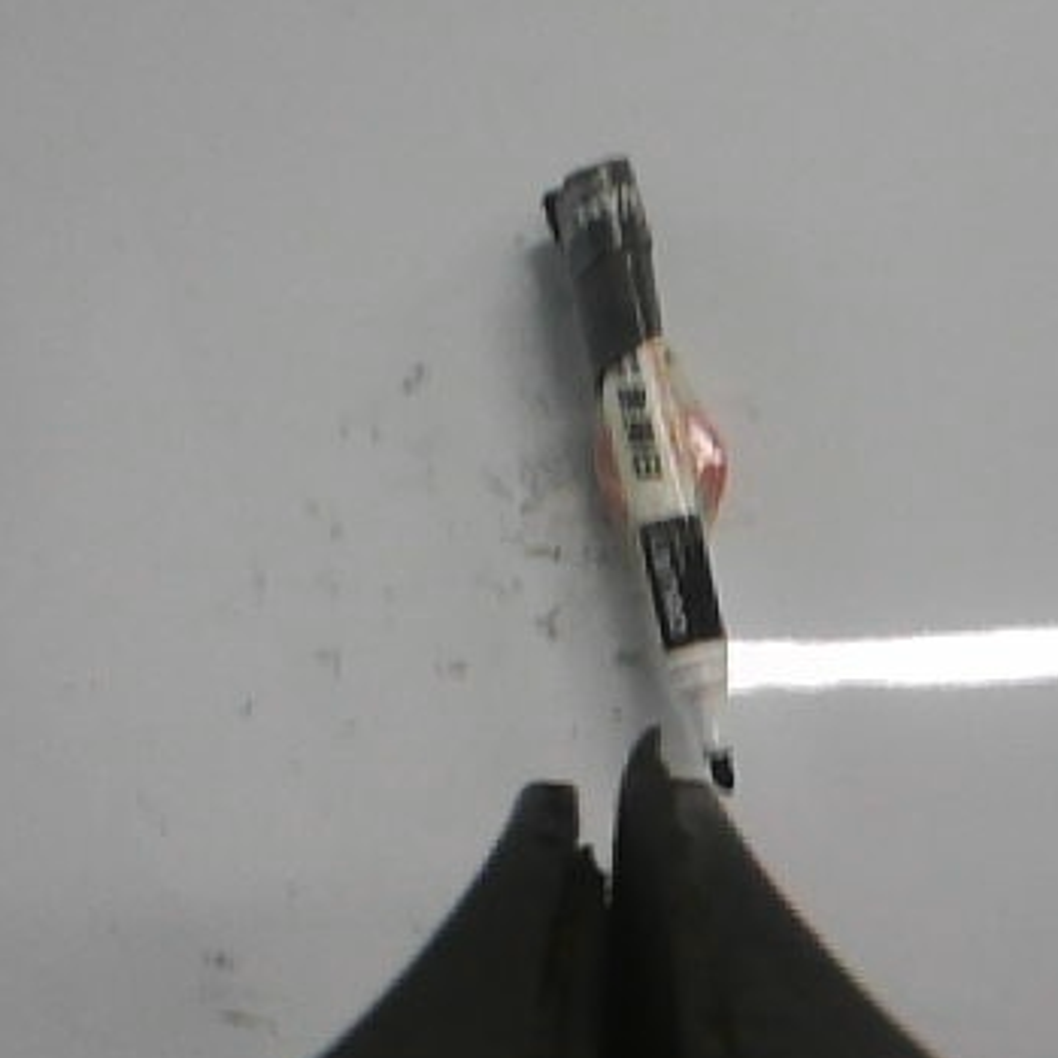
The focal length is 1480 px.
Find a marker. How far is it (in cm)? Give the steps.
Position in the image: (598, 222)
Edges: (584, 169), (724, 716)
Size in the image = √((724 - 584)² + (716 - 169)²) = 565 px
True size ≈ 12.3 cm
Depth = focal length × true size / size in the image = 1480 × 12.3 / 565 = 32.2 cm
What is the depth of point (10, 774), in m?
0.33
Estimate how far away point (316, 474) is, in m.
0.34
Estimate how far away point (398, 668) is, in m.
0.34
